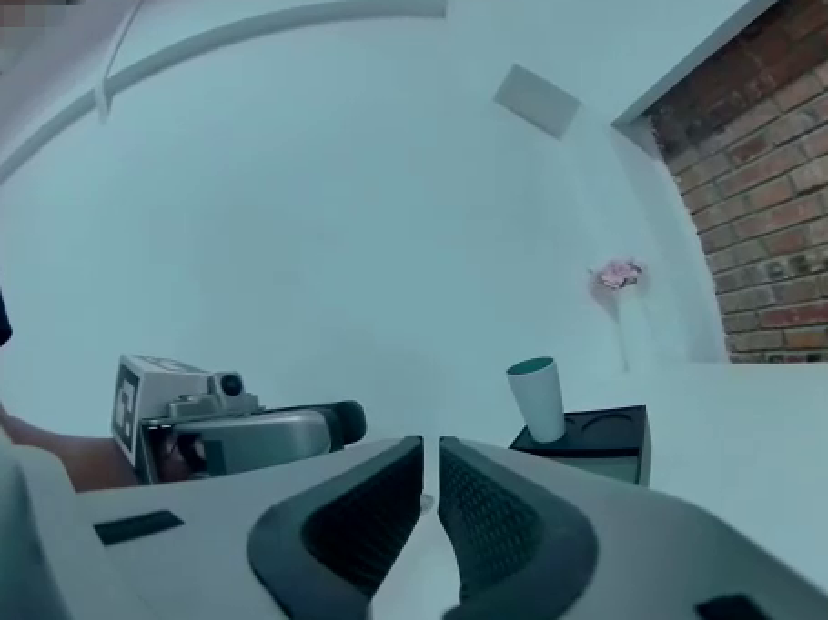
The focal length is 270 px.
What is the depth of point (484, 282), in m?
0.604
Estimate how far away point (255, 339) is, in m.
0.484
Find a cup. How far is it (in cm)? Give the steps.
Pixel: (535, 399)
Opposite edges: (518, 408), (562, 393)
Span in the image = sqrt((562 - 518)**2 + (408 - 393)**2) = 46 px
Actual span ~ 6.7 cm
Distance = focal length * actual span / span in the image = 270 * 6.7 / 46 = 39.3 cm
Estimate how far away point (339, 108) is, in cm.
59.5
